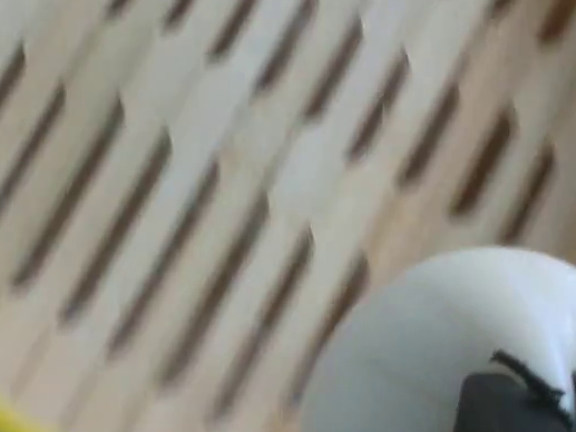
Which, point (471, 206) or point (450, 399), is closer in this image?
point (450, 399)

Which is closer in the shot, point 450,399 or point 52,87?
point 450,399

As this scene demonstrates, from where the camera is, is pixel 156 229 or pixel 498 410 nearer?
pixel 498 410

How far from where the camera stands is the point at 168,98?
0.804 feet

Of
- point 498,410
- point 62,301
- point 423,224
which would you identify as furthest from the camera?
point 423,224

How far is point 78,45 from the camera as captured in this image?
24.4cm

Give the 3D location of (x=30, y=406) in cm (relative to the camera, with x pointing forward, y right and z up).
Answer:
(21.9, -5.7, -4.3)

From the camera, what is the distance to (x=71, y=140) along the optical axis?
23.8cm

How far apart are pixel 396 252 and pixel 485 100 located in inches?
1.80

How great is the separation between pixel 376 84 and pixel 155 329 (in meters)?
0.082

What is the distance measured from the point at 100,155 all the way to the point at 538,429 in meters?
0.161

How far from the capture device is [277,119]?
24.7cm

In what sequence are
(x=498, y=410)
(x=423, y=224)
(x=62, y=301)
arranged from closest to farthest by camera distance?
(x=498, y=410)
(x=62, y=301)
(x=423, y=224)

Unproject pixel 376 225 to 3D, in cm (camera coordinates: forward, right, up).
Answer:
(24.6, 2.1, -0.2)

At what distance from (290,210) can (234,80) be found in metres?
0.035

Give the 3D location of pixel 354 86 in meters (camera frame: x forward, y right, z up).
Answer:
(0.253, 0.016, 0.032)

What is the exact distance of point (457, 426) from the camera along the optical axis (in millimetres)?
116

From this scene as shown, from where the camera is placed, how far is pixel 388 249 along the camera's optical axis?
0.246 m

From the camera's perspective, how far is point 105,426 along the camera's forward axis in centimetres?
22.2

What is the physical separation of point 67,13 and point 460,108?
10.0cm

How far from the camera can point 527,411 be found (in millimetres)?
108

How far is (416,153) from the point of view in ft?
0.844
